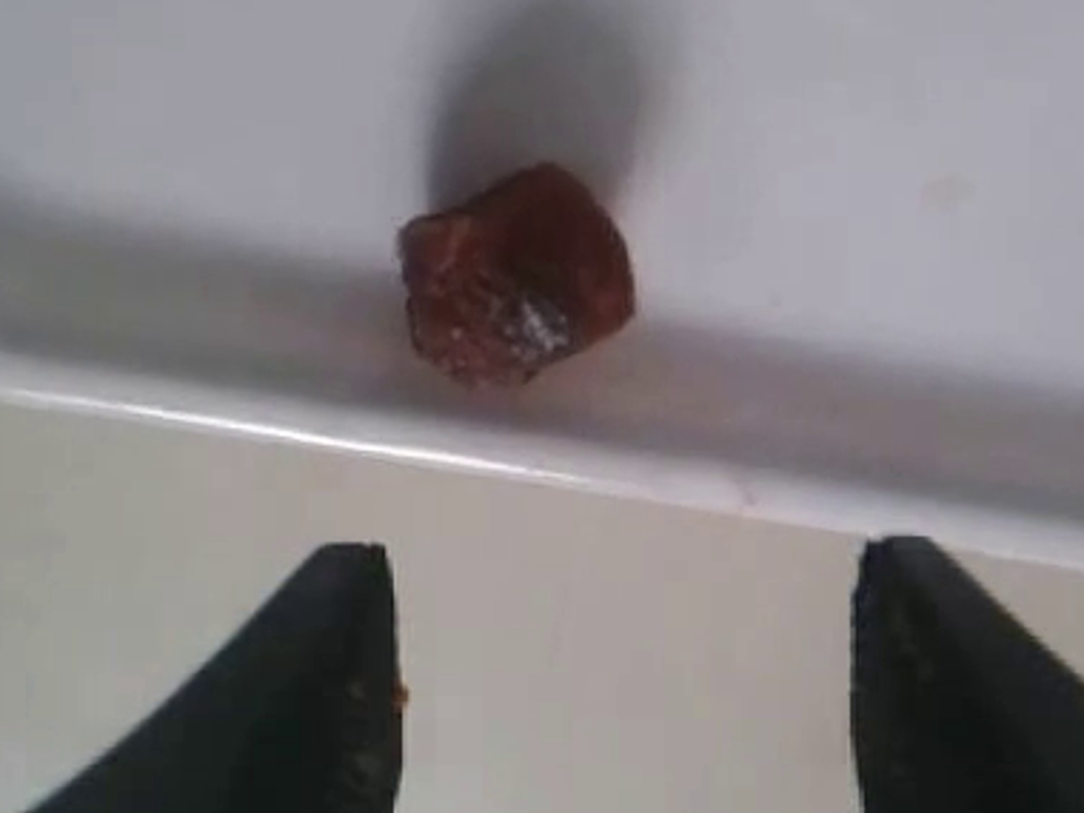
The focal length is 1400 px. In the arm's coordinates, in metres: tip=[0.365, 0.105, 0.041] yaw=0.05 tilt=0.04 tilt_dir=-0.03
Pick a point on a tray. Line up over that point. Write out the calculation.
Tray: pixel (1014, 9)
Spot straight below the gripper: (602, 376)
Gap right in the picture ≈ 0.046 m
Gap up in the picture ≈ 0.044 m
Picture right, in the arm's axes = (cos(yaw), sin(yaw)) = (cos(0.05), sin(0.05)) = (0.999, 0.050)
Picture up, in the arm's axes = (-sin(yaw), cos(yaw)) = (-0.050, 0.999)
Move = gap right * picture right + gap up * picture up = 0.046 * (0.999, 0.050) + 0.044 * (-0.050, 0.999) = (0.044, 0.046) m
Goal = tip + move = (0.365, 0.105) + (0.044, 0.046) = (0.409, 0.151) m
Distance to move = sqrt(0.044^2 + 0.046^2) = 0.064 m
Lined up already (within 0.02 m)? 0.064 >= 0.02, so no
